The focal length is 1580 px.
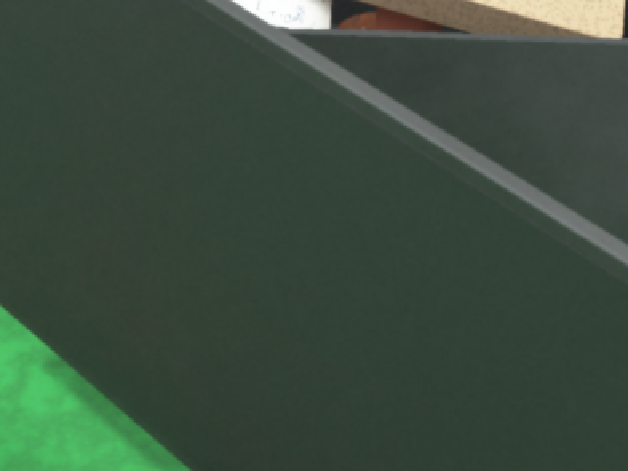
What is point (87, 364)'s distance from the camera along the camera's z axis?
989mm

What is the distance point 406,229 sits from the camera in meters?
0.643

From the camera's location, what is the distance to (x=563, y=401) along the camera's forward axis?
619 millimetres

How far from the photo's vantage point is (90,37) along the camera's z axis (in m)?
0.770

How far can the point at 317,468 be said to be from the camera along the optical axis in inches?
32.11

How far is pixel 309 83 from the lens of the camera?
64.5 centimetres

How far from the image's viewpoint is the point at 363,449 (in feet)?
2.514

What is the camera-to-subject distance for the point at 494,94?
1.052m
